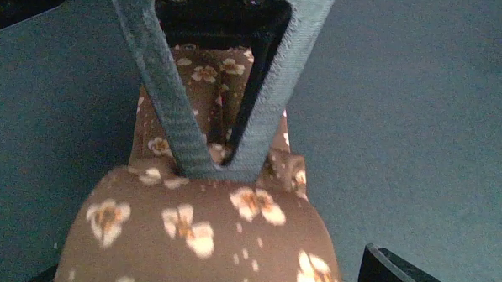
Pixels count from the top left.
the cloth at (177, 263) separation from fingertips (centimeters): 4.0
